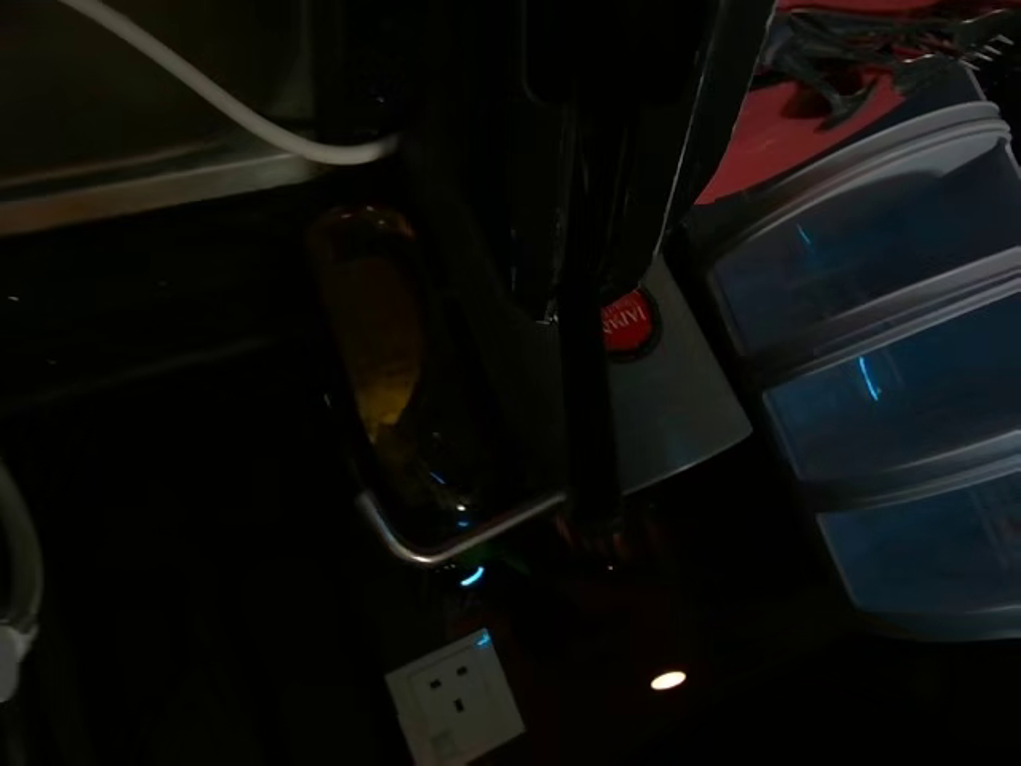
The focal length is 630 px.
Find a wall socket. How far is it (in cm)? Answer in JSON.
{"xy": [452, 694], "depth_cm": 45.6}
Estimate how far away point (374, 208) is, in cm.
45.3
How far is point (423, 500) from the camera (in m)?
0.426
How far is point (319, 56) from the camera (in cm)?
32.8
